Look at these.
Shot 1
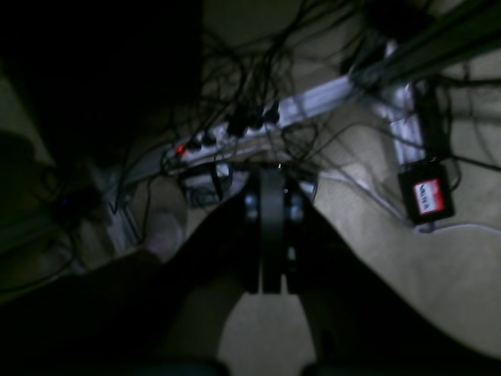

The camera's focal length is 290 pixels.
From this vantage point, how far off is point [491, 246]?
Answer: 33.7 centimeters.
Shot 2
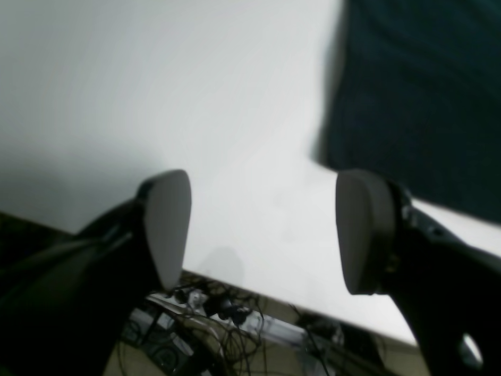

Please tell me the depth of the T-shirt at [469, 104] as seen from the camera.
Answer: 24.3 centimeters.
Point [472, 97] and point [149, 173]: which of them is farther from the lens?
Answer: Point [472, 97].
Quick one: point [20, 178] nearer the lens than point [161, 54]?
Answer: Yes.
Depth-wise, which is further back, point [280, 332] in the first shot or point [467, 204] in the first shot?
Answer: Point [280, 332] in the first shot.
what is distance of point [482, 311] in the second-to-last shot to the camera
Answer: 35.6 centimeters.
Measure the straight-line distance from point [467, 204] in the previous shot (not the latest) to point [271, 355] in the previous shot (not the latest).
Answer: 34.4 centimeters.
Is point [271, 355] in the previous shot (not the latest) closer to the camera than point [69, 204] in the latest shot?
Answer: No.
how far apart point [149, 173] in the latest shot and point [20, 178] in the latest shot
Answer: 8.2 centimeters.
